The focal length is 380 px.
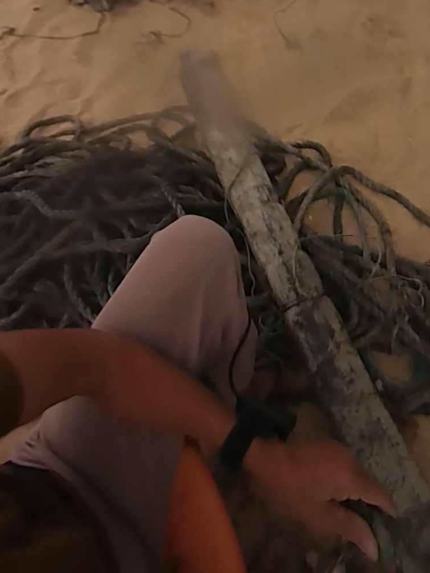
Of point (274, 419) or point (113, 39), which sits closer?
point (274, 419)

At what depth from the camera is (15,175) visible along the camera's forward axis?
108.7 cm

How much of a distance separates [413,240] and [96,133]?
111.2cm

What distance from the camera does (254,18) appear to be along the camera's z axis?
1.60 m

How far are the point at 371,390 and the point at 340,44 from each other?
1.30 metres

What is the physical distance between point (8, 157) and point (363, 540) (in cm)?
140.9

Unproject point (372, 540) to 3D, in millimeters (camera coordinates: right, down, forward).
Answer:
(146, 226, 339)

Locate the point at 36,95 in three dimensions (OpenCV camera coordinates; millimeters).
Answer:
(-682, -764, 1540)

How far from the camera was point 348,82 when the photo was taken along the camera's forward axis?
118.9cm

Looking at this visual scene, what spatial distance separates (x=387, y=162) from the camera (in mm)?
1057

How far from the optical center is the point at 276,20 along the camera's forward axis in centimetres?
149.8

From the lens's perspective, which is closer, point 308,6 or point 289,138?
point 289,138

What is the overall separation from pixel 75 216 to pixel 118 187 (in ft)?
0.42

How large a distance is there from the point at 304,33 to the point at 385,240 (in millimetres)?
1040

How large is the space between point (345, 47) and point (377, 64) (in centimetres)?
14.6

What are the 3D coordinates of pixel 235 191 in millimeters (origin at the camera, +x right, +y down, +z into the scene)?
(51, -203, 776)

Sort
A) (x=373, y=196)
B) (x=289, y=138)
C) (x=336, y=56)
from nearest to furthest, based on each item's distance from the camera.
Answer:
(x=373, y=196) < (x=289, y=138) < (x=336, y=56)

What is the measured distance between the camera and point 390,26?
4.778ft

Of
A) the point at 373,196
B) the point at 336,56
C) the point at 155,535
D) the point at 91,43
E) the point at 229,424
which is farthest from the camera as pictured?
the point at 91,43

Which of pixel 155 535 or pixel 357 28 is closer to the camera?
pixel 155 535

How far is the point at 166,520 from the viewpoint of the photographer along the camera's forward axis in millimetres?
568

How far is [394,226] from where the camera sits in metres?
0.98

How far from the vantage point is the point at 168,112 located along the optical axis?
4.148ft
